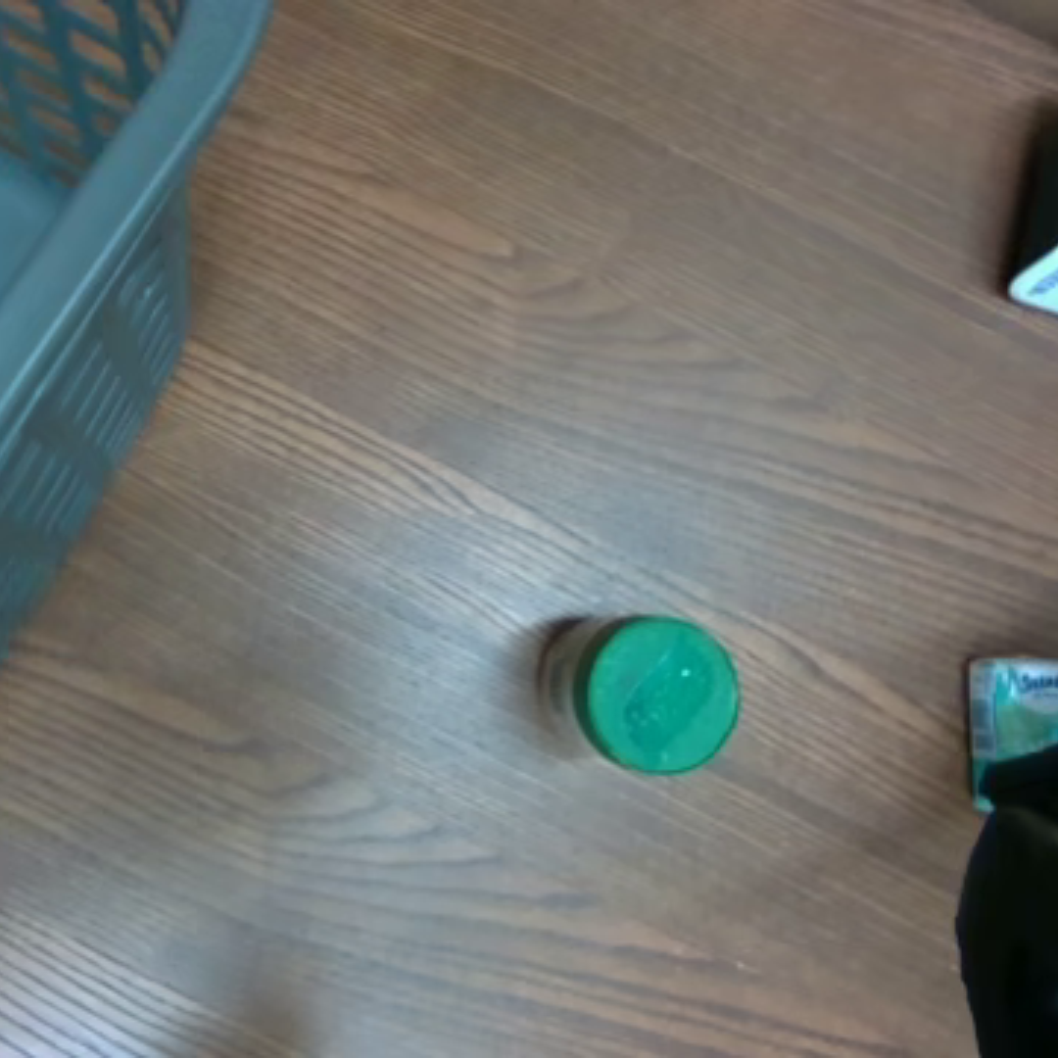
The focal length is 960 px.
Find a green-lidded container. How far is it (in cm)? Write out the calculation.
Position in the image: (636, 671)
Endpoints: (640, 618), (640, 771)
Apparent size = 771 − 618 = 153 px
Actual size ≈ 6.3 cm
Depth = focal length × actual size / apparent size = 960 × 6.3 / 153 = 39.5 cm
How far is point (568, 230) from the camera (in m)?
0.502
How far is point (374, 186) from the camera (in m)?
0.495
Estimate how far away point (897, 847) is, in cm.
48.2
